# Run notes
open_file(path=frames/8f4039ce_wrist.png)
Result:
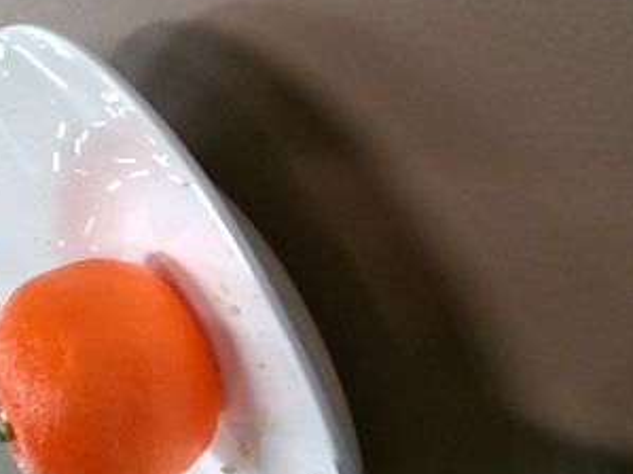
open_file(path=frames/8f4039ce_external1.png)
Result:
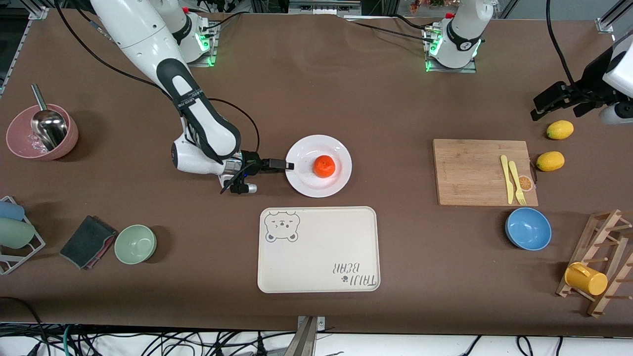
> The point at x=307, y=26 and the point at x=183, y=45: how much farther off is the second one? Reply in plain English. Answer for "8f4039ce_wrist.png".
The point at x=183, y=45 sits 4.4 cm further back.
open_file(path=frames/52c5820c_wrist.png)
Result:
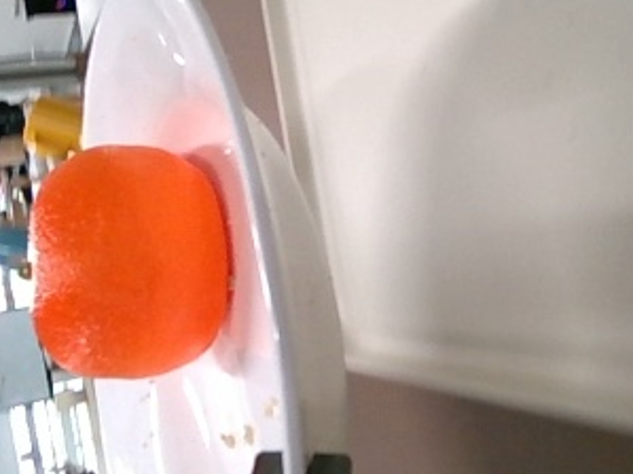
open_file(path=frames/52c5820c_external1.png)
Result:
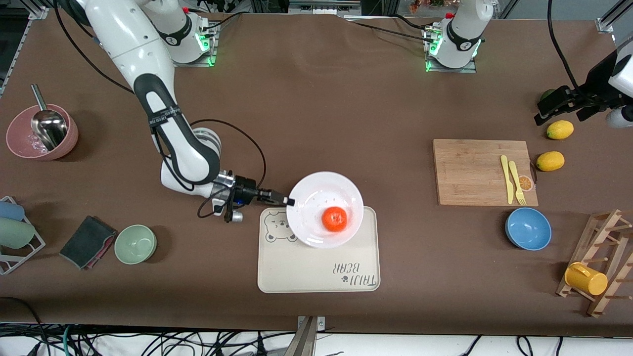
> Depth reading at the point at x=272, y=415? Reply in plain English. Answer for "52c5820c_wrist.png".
The depth is 21.9 cm.
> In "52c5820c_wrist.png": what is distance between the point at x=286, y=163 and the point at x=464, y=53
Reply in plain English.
~12.6 cm
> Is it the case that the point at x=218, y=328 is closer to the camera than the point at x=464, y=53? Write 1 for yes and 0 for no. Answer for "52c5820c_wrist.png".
1
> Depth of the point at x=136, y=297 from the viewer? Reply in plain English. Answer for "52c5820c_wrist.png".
Looks like 21.5 cm.
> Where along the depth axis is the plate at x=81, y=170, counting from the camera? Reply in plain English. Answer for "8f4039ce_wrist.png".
Roughly 24.4 cm from the viewpoint.
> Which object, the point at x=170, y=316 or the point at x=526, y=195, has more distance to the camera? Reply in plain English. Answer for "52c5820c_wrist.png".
The more distant is the point at x=526, y=195.
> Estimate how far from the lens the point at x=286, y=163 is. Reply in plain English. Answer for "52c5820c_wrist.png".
It's about 17.7 cm away.
